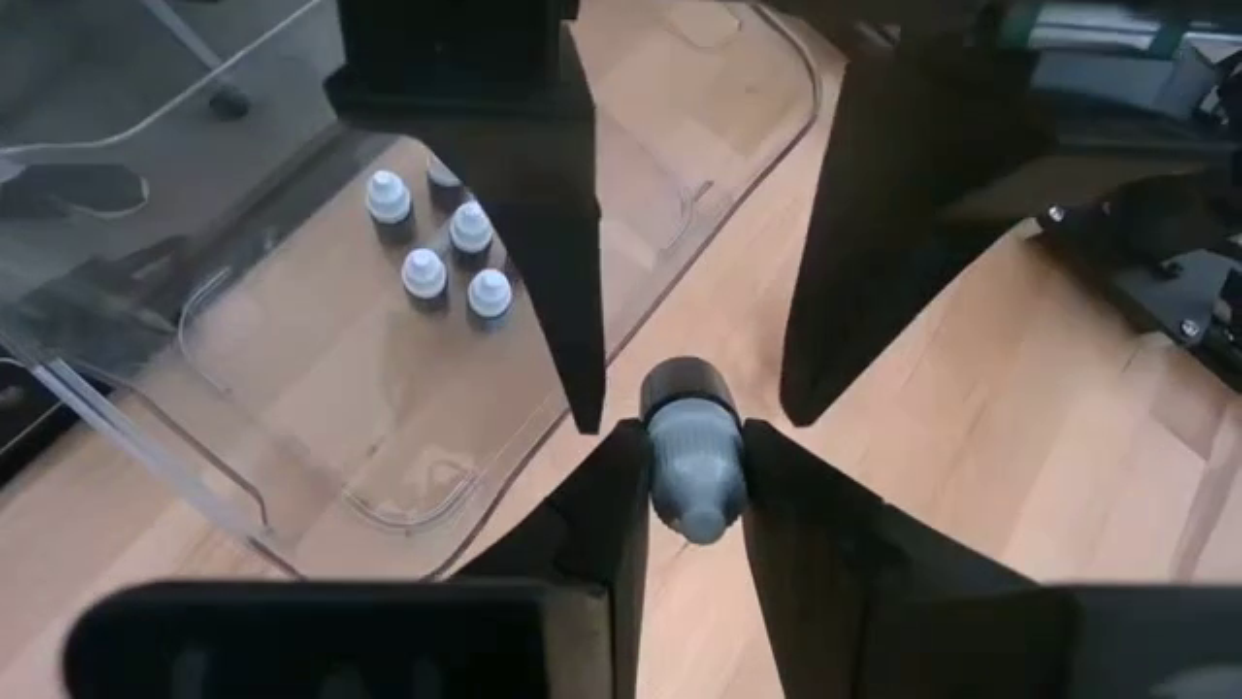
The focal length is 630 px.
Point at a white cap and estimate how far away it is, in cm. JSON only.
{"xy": [490, 292], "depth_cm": 26.2}
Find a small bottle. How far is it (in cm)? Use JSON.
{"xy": [391, 204], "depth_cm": 25.8}
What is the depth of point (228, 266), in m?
0.28
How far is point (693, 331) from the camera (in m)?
0.32
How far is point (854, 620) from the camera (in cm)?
6.2
